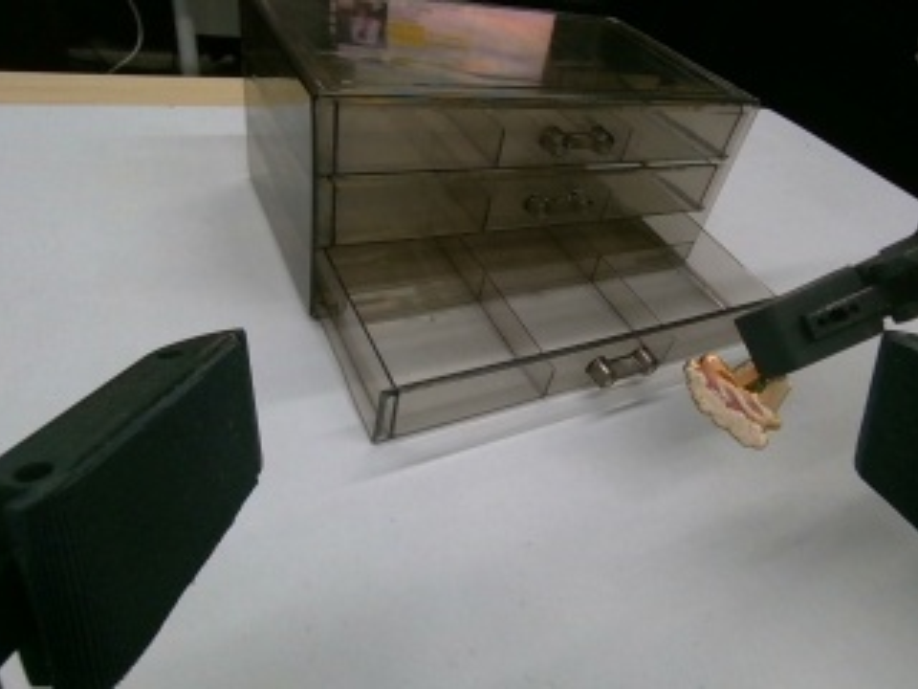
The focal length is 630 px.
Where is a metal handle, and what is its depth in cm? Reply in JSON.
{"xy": [635, 366], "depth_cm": 28.2}
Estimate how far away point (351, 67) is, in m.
0.26
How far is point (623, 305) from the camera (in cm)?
33.8
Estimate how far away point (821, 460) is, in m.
0.29
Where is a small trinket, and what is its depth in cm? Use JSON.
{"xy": [738, 397], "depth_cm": 21.0}
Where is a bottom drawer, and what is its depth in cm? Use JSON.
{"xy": [483, 322], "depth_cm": 30.2}
